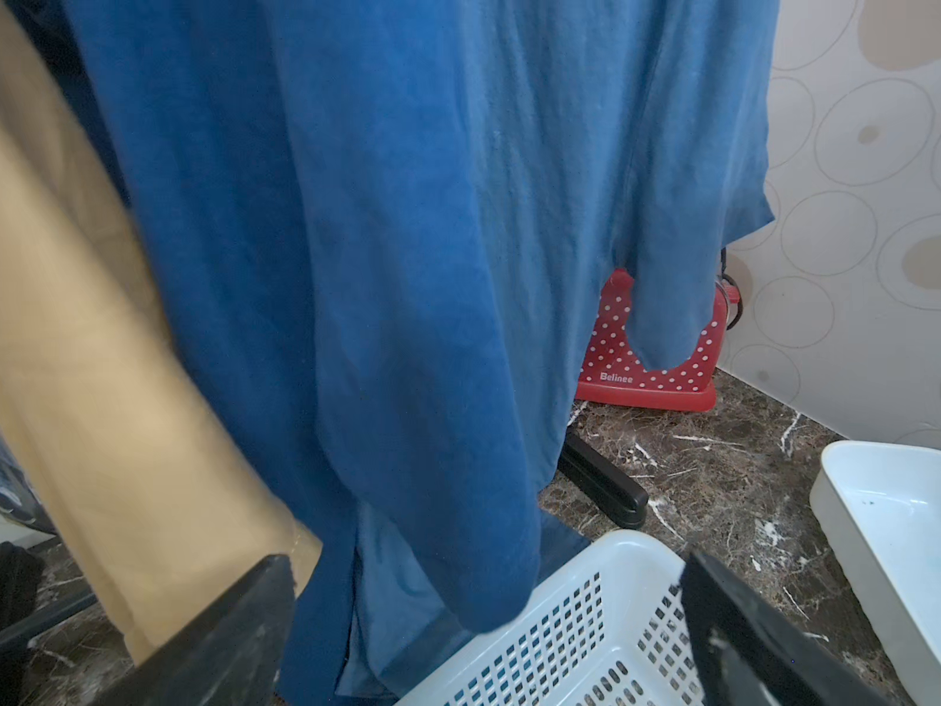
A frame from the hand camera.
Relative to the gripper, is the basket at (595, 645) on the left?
no
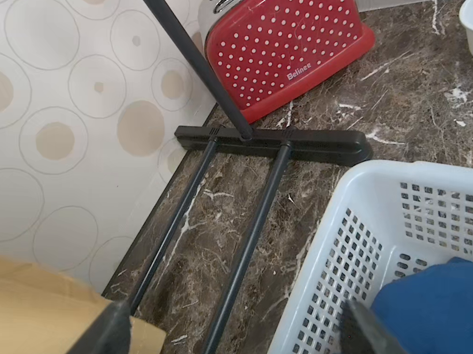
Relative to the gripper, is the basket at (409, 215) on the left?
no
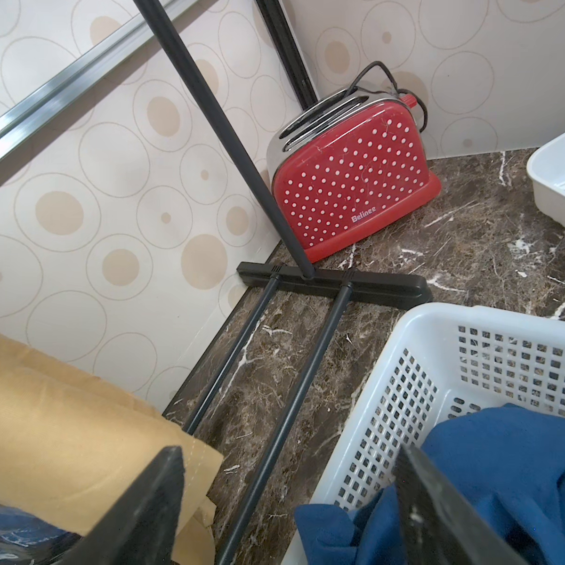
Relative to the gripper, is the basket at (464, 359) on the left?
no
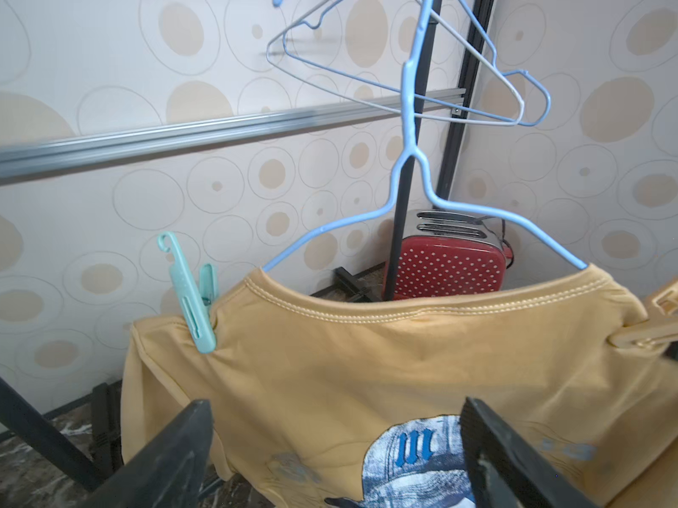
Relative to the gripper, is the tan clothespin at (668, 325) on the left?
no
